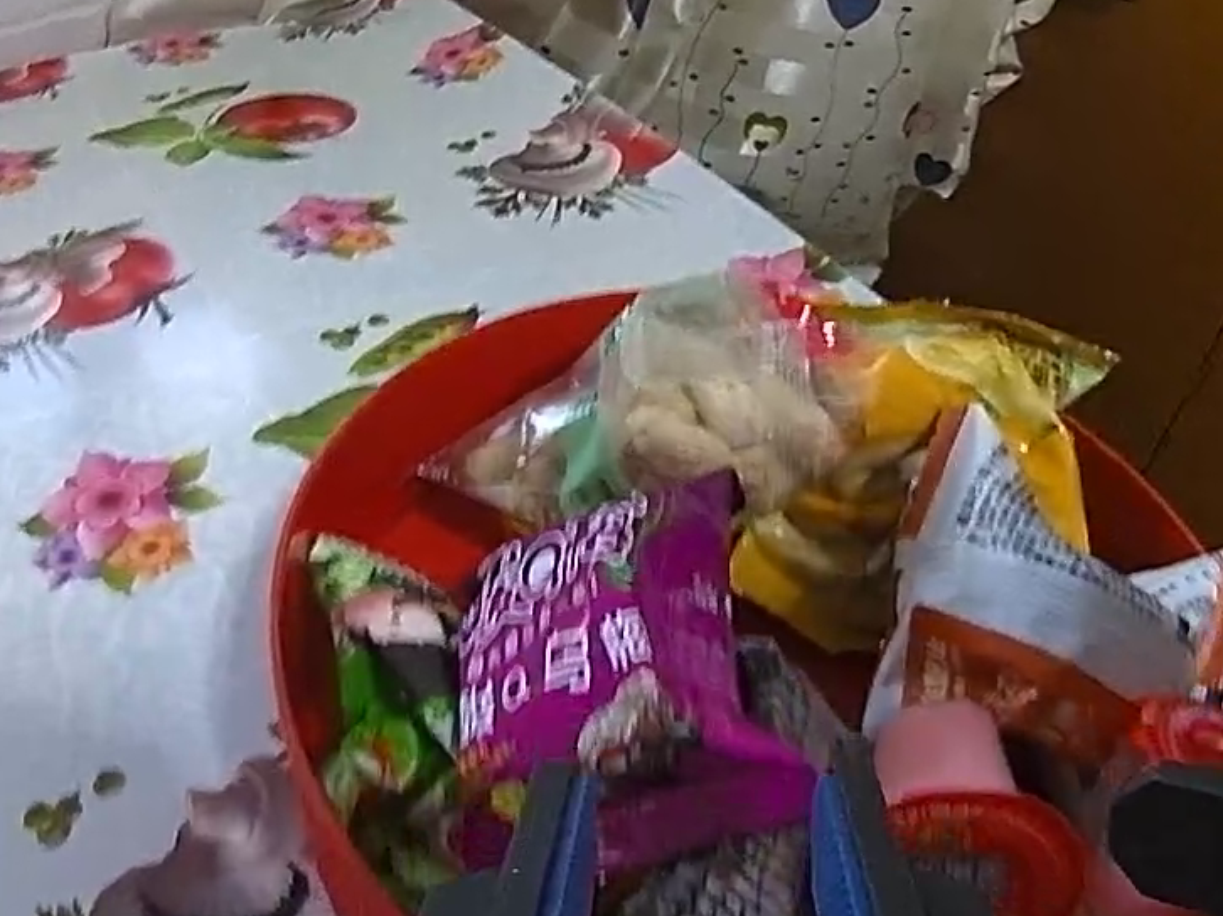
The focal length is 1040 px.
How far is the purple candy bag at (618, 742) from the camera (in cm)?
14.7
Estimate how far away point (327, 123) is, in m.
0.40
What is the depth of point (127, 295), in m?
0.29
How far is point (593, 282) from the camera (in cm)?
33.7
